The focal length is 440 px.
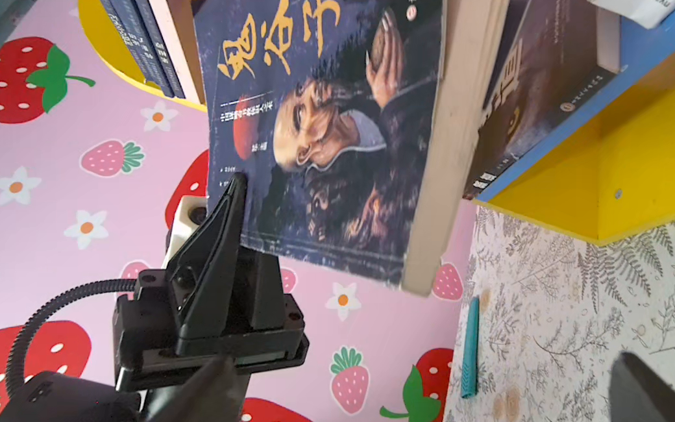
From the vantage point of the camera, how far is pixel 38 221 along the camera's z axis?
85.3cm

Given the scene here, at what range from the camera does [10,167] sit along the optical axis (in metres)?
0.871

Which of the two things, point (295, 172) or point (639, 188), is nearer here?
point (295, 172)

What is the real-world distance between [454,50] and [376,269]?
0.240 ft

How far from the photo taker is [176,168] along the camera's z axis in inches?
35.01

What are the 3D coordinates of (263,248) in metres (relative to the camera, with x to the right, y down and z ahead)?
(-0.035, 0.016, 0.237)

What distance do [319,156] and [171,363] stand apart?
0.466ft

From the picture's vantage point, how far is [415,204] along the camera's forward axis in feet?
0.454

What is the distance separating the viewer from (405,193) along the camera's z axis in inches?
5.59

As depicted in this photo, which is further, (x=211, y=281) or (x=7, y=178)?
(x=7, y=178)

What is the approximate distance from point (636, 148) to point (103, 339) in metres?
0.813

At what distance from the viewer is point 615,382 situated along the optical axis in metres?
0.089

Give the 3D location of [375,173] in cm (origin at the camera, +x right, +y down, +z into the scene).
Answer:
(1.4, -1.3, 15.7)

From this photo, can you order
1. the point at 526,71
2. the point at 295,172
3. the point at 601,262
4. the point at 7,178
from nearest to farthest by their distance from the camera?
the point at 295,172, the point at 526,71, the point at 601,262, the point at 7,178

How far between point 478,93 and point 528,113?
160mm

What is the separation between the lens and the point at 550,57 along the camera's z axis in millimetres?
248

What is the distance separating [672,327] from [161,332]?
0.337 m

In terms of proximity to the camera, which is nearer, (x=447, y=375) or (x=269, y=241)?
(x=269, y=241)

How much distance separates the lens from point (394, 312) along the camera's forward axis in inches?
33.51

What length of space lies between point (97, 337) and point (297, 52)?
2.456 ft

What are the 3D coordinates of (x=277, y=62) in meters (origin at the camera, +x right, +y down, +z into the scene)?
(-0.028, -0.069, 0.216)

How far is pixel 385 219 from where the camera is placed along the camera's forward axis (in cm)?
15.1

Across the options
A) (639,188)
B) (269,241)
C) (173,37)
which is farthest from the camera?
(639,188)
